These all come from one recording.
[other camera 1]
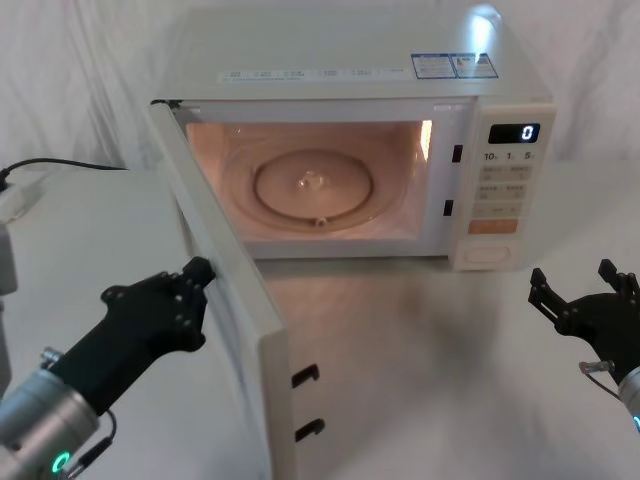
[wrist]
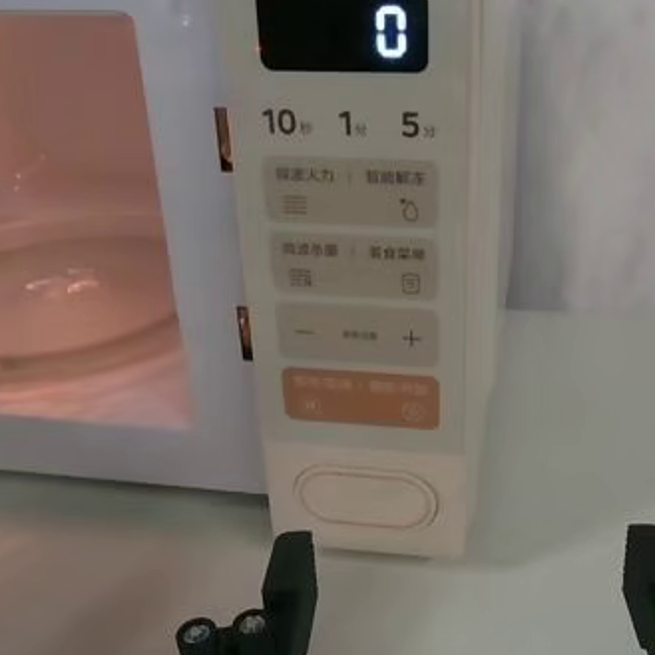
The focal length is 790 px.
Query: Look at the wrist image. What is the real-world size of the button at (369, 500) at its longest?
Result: 5.6 centimeters.
